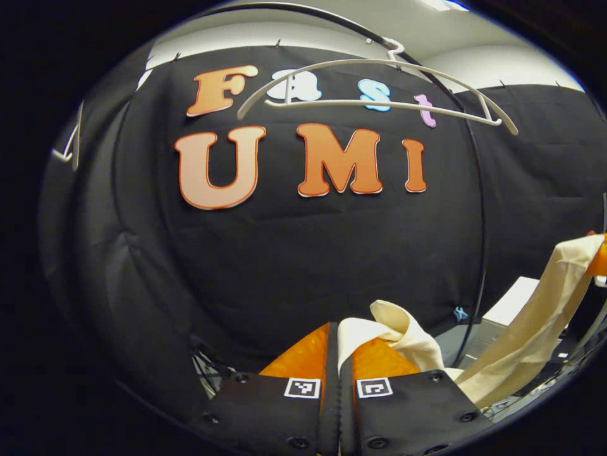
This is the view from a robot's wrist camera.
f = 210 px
**Question:** Calculate the distance from pixel <427, 189> to pixel <375, 372>. Give it in inches.
**Answer:** Approx. 30.0 inches.

**Question:** What's the camera depth reading for pixel <375, 374>, in inches?
**Answer:** Approx. 2.7 inches.

**Question:** Answer this for the image: pixel <427, 189> closer to the camera than pixel <375, 372>? Reply YES or NO.
**Answer:** NO.

**Question:** Where along the depth axis is pixel <403, 372>, counting from the camera, in inches?
**Answer:** Approx. 2.6 inches.

**Question:** Compared with pixel <391, 296>, is pixel <422, 121> farther from the camera? Reply YES or NO.
**Answer:** NO.

